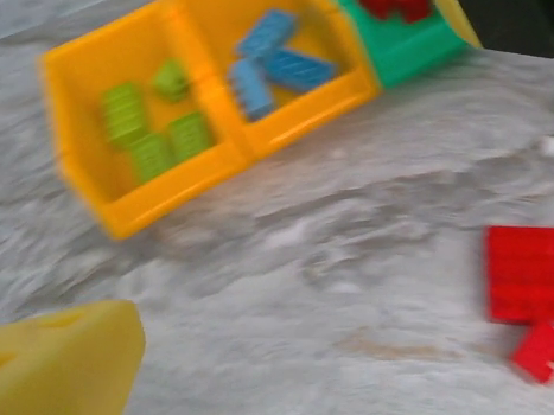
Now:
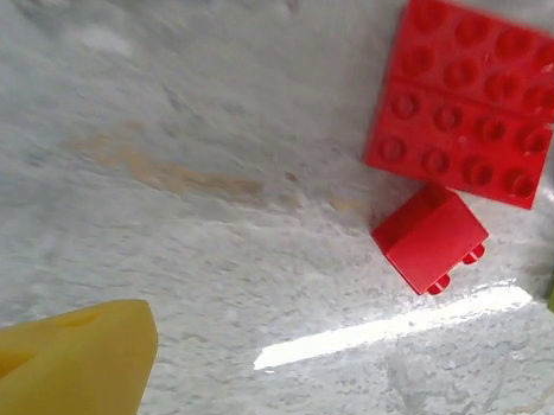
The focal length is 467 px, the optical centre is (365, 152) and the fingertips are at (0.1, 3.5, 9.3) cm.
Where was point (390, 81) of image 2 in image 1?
[490, 271]
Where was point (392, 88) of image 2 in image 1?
[492, 275]
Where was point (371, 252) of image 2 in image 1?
[509, 377]
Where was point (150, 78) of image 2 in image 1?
[369, 301]
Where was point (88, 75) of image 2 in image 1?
[340, 306]
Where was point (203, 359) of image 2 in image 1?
out of view
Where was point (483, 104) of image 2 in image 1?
[542, 272]
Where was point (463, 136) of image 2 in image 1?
[537, 290]
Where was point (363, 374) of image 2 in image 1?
out of view
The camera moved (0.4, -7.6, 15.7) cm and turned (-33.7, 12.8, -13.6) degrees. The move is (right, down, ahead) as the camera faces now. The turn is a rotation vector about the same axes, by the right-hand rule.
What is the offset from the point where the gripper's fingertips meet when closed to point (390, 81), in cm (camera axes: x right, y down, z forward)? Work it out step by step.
Same point in image 1: (490, 271)
Lens distortion: small
With the camera's turn undone = (490, 271) rotated by (33.7, -12.8, 13.6) degrees = (384, 3)
Parallax in y = 3 - 81 = -78 px
Pixels from centre = 3 - 152 = -149 px
Depth = (focal length × move down - pixels from centre × move ahead) / parallax = (467 × (-7.6) - (-149) × 15.7) / (-78) = (-3549.2 - (-2339.3)) / (-78) = -1209.9 / (-78) = 15.5 cm
Right of the camera = (x - centre x) × depth / focal length = (390 - 365) × 15.5 / 467 = 0.8 cm
Down from the camera = (y - centre y) × depth / focal length = (81 - 152) × 15.5 / 467 = -2.4 cm
From the fingertips = (right, down, depth) - fingertips = (0.8, -2.4, 15.5) - (0.1, 3.5, 9.3) = (0.7, -5.9, 6.2) cm
If I closed now, would that point be between the fingertips? no
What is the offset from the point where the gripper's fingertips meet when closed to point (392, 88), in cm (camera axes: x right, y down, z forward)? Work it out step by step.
Same point in image 1: (492, 275)
Lens distortion: small
With the camera's turn undone = (492, 275) rotated by (33.7, -12.8, 13.6) degrees = (385, 8)
Parallax in y = 8 - 88 = -80 px
Pixels from centre = 8 - 152 = -144 px
Depth = (focal length × move down - pixels from centre × move ahead) / parallax = (467 × (-7.6) - (-144) × 15.7) / (-80) = (-3549.2 - (-2260.8)) / (-80) = -1288.4 / (-80) = 16.1 cm
Right of the camera = (x - centre x) × depth / focal length = (392 - 365) × 16.1 / 467 = 0.9 cm
Down from the camera = (y - centre y) × depth / focal length = (88 - 152) × 16.1 / 467 = -2.2 cm
From the fingertips = (right, down, depth) - fingertips = (0.9, -2.2, 16.1) - (0.1, 3.5, 9.3) = (0.8, -5.7, 6.8) cm
If I closed now, would that point be between the fingertips? no
